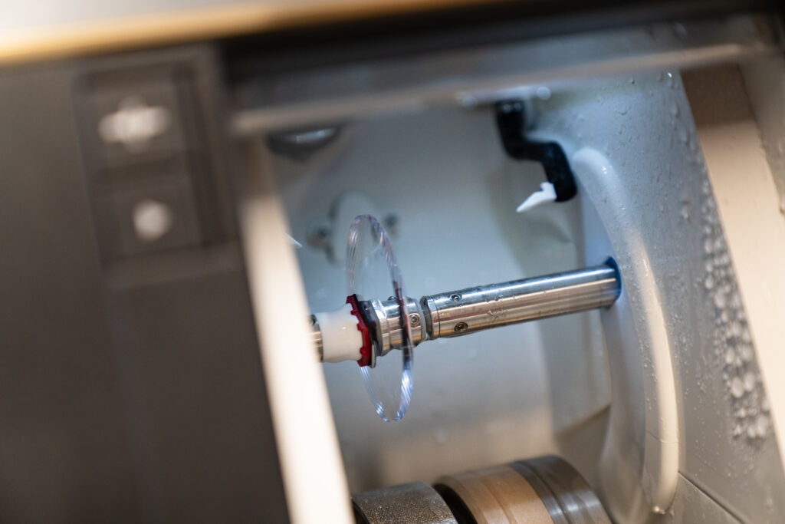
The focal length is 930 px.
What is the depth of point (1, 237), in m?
0.21
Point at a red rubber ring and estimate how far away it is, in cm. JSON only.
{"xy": [362, 331], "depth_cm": 33.2}
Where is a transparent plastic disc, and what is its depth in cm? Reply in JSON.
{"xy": [381, 287], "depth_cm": 35.3}
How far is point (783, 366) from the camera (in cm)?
28.8
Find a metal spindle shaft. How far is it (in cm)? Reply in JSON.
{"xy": [474, 308], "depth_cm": 34.8}
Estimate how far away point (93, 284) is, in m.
0.22
